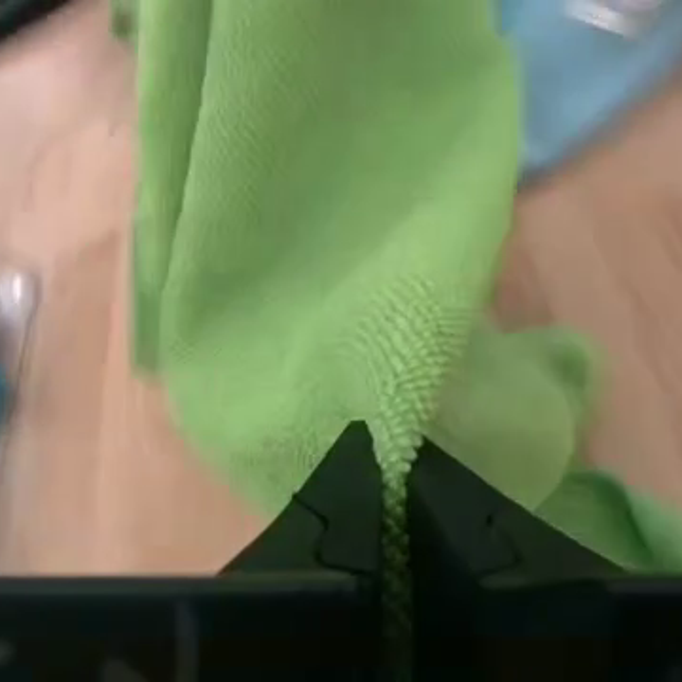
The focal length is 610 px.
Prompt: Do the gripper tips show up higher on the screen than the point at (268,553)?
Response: Yes.

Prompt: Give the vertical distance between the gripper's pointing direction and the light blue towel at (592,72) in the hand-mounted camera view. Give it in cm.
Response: 8 cm up.

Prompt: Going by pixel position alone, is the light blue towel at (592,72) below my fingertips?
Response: No.

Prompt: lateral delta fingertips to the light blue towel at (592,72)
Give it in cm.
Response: 10 cm to the right.

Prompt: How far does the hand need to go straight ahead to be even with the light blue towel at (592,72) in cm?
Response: 17 cm.

